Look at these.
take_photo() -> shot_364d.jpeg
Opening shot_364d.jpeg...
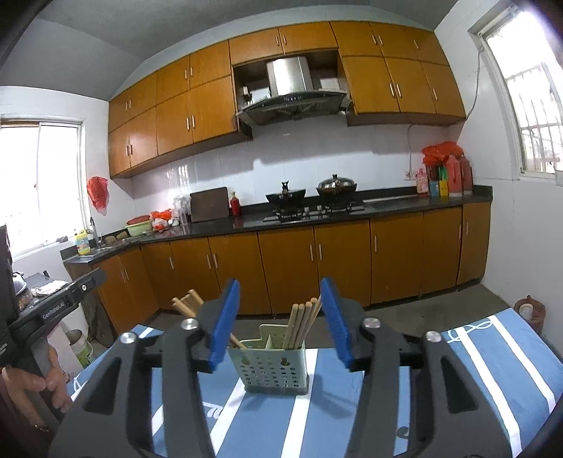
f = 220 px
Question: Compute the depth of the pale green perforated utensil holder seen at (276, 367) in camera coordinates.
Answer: About 0.31 meters.

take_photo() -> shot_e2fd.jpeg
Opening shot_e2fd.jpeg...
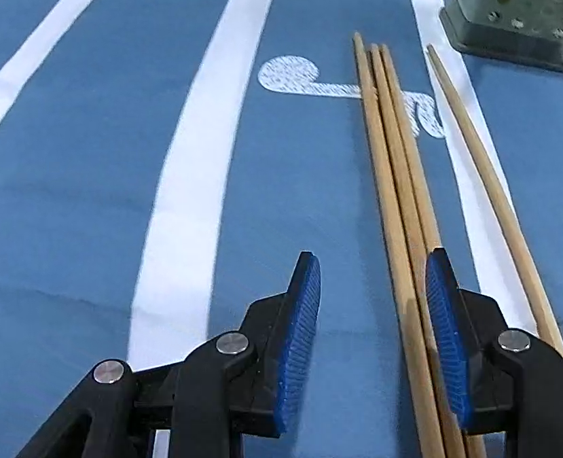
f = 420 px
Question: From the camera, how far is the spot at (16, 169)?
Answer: About 0.17 meters.

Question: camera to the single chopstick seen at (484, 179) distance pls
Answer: About 0.18 meters.

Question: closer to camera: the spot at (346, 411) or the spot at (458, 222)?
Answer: The spot at (346, 411).

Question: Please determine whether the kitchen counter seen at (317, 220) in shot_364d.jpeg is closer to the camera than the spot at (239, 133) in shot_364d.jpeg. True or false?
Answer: True.

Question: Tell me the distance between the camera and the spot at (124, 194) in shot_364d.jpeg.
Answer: About 2.07 meters.

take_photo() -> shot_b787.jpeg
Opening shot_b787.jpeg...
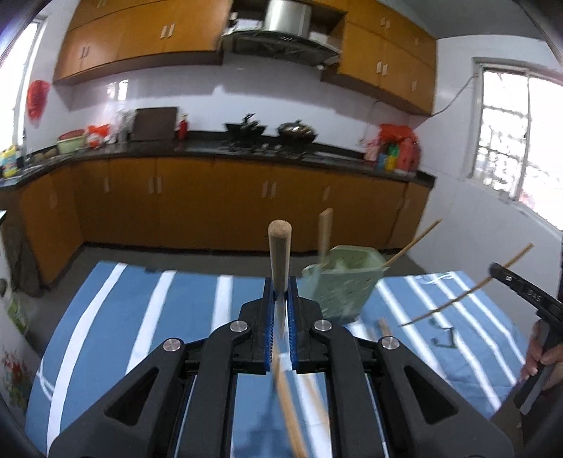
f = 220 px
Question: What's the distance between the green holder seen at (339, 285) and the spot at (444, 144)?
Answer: About 2.07 meters.

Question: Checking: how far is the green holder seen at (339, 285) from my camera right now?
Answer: About 0.32 meters.

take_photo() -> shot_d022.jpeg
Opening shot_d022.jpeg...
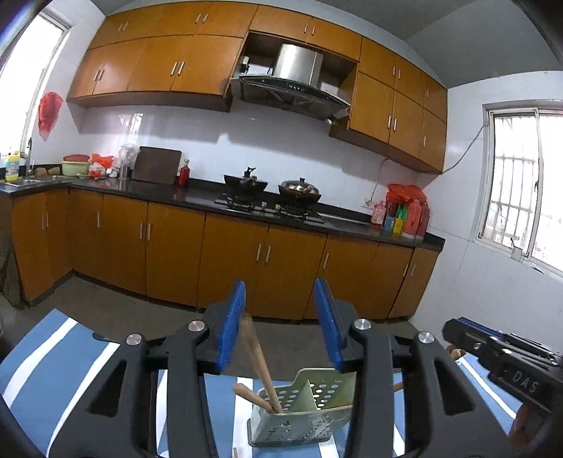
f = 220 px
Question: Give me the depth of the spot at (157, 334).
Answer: About 1.02 meters.

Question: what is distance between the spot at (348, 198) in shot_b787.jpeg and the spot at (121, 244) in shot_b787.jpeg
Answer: About 1.78 meters.

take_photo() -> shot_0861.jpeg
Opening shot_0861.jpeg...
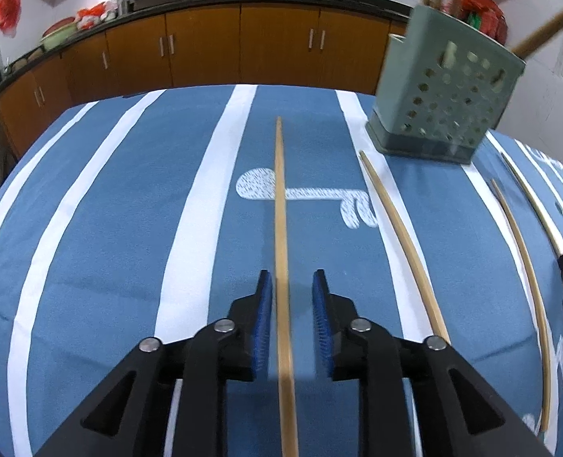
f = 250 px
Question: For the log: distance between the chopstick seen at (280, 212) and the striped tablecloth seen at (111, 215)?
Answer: About 0.12 meters.

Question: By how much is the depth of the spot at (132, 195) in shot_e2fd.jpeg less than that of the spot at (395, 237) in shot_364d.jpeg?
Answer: 1.16 meters.

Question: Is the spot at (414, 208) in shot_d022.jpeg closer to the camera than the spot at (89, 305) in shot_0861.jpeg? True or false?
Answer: False.

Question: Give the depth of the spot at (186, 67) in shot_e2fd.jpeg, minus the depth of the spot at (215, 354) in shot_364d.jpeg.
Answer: 0.13 meters.

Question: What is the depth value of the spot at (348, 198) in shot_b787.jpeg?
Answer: About 1.57 meters.

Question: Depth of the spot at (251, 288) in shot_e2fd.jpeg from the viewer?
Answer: About 0.15 meters.

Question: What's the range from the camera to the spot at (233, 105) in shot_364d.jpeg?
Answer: About 1.48 meters.

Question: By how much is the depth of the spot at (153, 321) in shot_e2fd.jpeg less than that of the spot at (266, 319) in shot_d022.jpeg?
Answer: 1.35 meters.

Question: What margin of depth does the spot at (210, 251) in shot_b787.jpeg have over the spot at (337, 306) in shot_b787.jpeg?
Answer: About 1.22 meters.

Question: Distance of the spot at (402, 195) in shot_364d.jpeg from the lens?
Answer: About 1.76 meters.

